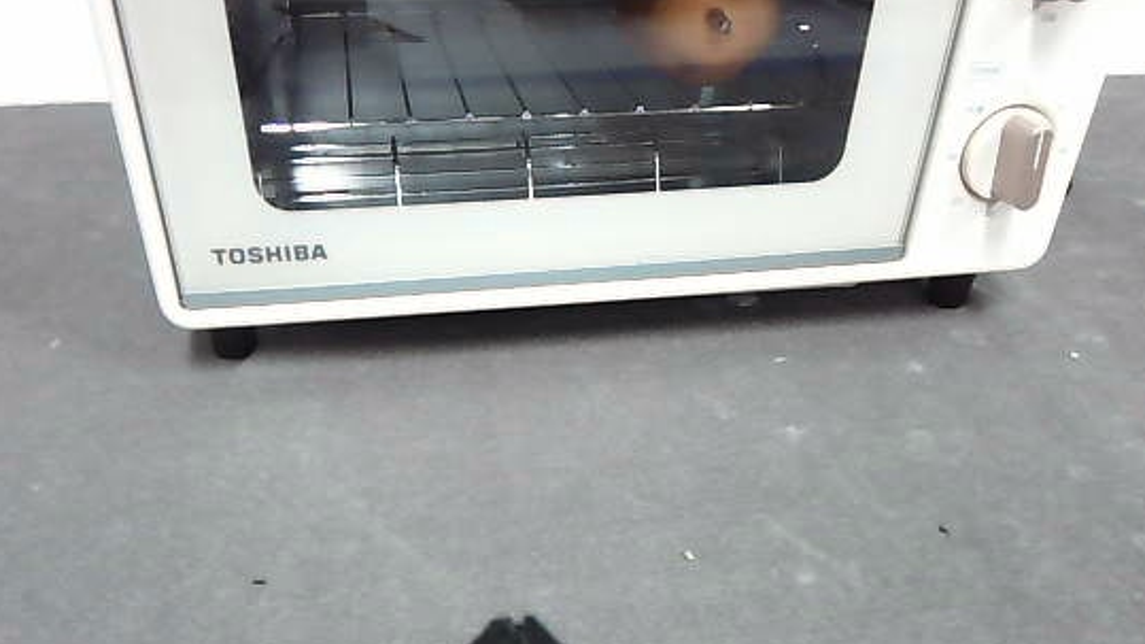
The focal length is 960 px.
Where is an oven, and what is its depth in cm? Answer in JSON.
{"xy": [564, 270], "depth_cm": 38.1}
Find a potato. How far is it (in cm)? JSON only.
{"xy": [712, 18], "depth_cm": 33.7}
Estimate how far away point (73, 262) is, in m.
0.476
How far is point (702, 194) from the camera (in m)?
0.371
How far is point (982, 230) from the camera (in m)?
0.392
